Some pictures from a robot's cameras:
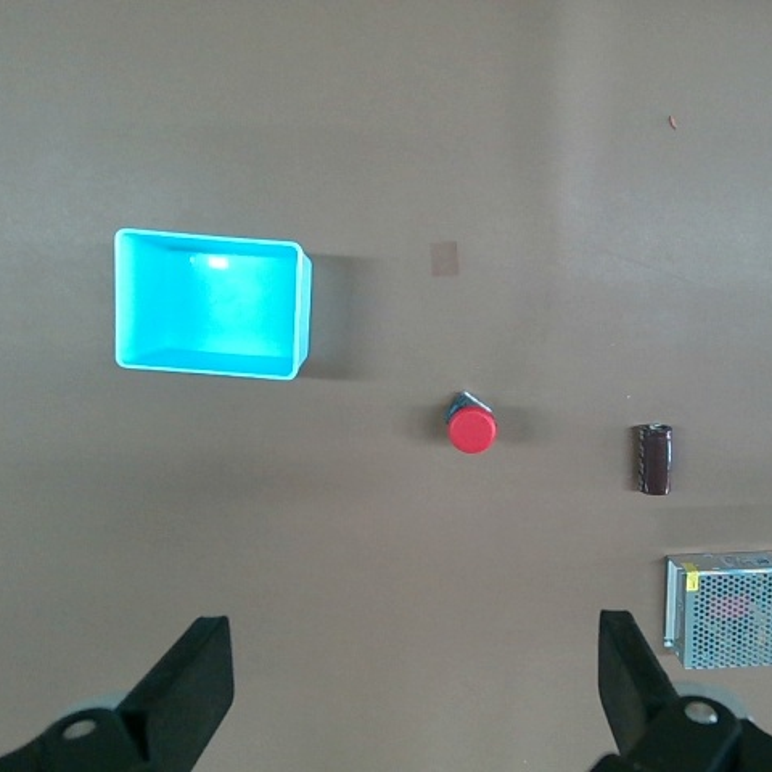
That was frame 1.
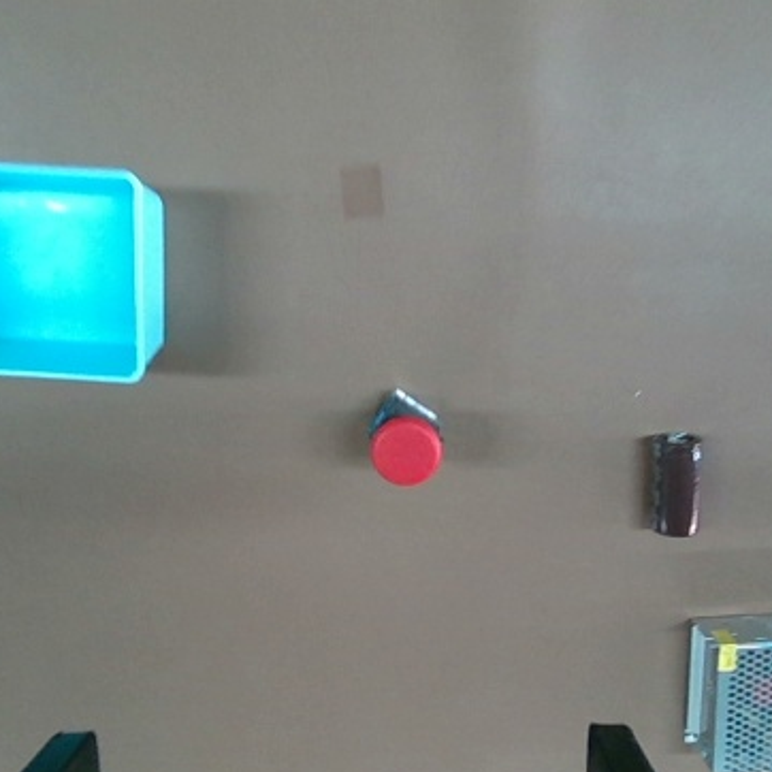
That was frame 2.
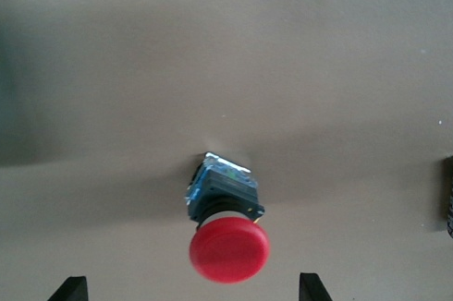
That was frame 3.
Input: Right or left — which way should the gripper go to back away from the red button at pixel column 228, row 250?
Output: left
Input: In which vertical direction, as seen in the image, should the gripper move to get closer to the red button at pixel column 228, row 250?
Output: up
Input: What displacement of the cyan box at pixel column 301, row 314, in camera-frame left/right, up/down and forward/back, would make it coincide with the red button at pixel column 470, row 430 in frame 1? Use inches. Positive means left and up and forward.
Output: [-5.5, -3.7, -0.3]
